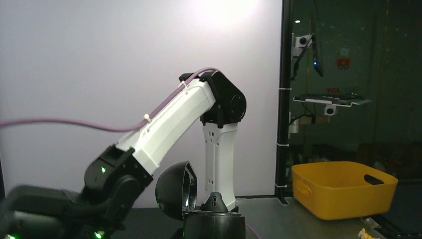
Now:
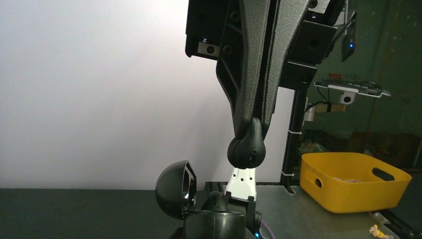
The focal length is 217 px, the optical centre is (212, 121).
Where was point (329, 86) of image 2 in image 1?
[306, 100]
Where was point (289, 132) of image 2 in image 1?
[277, 145]
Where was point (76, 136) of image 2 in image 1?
[82, 160]
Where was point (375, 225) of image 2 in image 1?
[363, 229]
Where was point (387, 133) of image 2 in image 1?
[396, 142]
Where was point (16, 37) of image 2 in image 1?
[32, 78]
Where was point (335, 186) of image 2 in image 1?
[322, 193]
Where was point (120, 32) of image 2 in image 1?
[118, 67]
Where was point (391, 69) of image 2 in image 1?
[389, 80]
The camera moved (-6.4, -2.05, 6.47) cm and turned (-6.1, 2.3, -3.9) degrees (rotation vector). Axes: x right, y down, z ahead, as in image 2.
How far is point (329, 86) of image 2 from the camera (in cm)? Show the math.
Same point in image 1: (306, 100)
Lens distortion: small
Corrected for the turn = (306, 100) rotated by (6.1, -2.3, 3.9) degrees = (299, 83)
Parallax in x = 299 - 329 = -30 px
Pixels from centre = 299 - 212 = 87 px
Depth = (focal length * move right - pixels from centre * move ahead) / parallax = (217 * (-6.4) - 87 * 6.47) / (-30) = (-1388.8 - 562.89) / (-30) = -1951.69 / (-30) = 65.1 cm
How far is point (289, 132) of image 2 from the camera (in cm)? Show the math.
Same point in image 1: (277, 145)
Lens distortion: small
Corrected for the turn = (277, 145) rotated by (6.1, -2.3, 3.9) degrees = (266, 126)
Parallax in x = 266 - 289 = -23 px
Pixels from centre = 266 - 212 = 54 px
Depth = (focal length * move right - pixels from centre * move ahead) / parallax = (217 * (-6.4) - 54 * 6.47) / (-23) = (-1388.8 - 349.38) / (-23) = -1738.18 / (-23) = 75.6 cm
